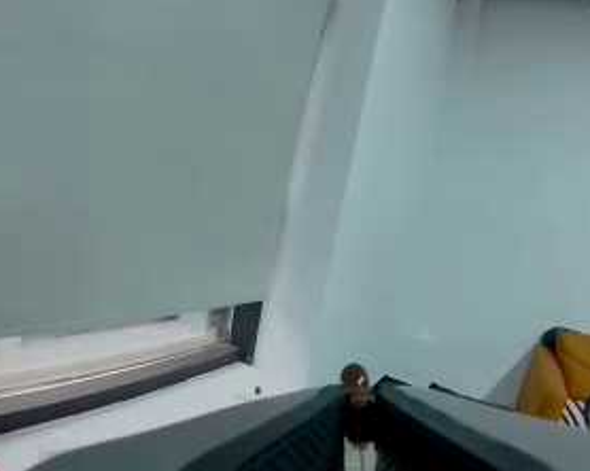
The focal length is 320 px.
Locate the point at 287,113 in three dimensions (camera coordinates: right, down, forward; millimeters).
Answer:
(-31, -391, 1001)

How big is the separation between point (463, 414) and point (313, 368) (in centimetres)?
107.1

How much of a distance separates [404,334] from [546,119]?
1.573 meters

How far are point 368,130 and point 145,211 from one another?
28.62 inches

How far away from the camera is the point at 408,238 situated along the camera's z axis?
162.6cm

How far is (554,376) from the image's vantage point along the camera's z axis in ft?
3.314

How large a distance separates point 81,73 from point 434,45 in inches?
61.99

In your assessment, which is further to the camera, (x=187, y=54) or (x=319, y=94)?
(x=319, y=94)

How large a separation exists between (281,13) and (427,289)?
5.265 ft

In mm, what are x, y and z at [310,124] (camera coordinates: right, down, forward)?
(47, -385, 1078)

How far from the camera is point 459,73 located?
1.722 metres

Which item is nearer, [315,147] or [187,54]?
[187,54]

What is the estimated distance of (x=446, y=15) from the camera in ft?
4.952

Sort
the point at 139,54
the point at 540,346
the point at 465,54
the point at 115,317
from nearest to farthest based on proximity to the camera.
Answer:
the point at 139,54 < the point at 115,317 < the point at 540,346 < the point at 465,54

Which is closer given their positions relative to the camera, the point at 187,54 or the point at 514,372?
the point at 187,54

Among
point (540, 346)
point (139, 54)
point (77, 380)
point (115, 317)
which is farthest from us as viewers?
point (540, 346)

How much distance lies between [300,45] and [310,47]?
0.201 ft

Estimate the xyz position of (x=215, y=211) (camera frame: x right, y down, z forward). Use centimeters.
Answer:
(-21.4, -6.5, 87.0)

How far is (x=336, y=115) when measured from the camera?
40.46 inches

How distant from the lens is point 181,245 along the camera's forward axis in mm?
805

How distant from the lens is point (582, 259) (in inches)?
51.65

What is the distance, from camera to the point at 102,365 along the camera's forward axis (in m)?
0.898

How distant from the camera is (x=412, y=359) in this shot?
6.010 feet
